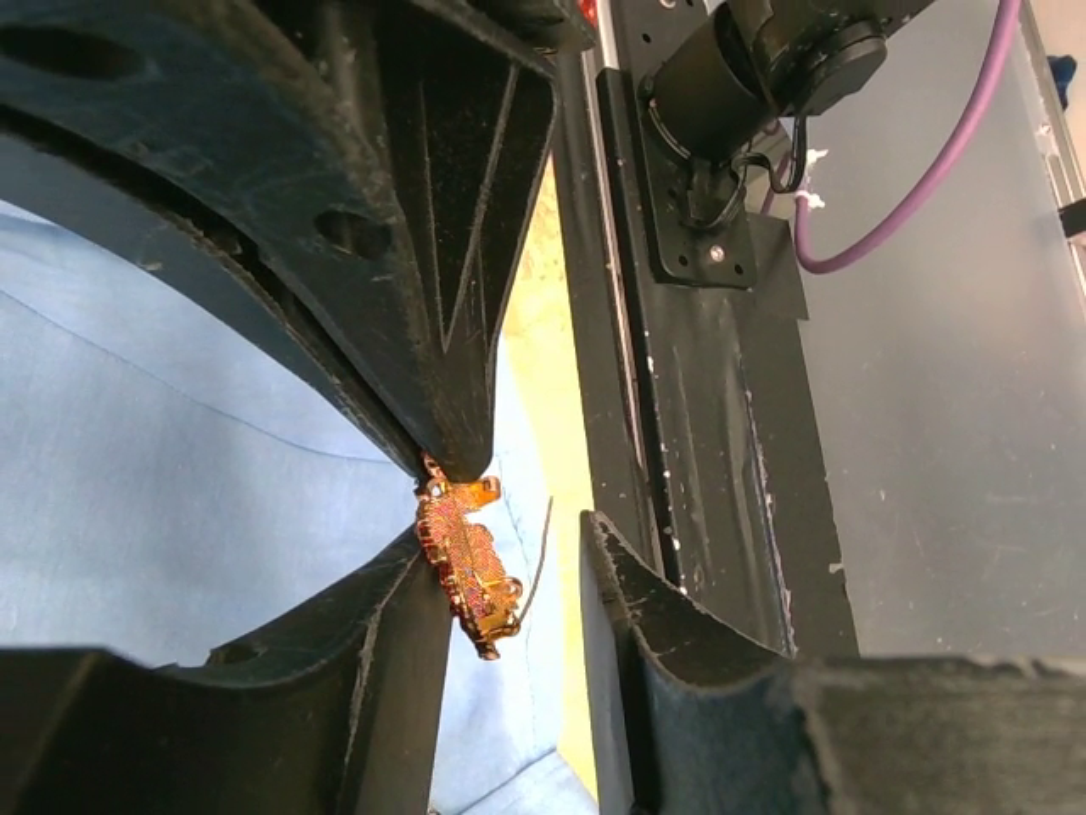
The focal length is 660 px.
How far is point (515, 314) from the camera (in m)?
0.309
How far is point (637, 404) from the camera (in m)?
0.336
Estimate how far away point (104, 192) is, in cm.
6.7
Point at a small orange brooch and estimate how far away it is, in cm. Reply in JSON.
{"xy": [462, 552], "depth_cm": 12.8}
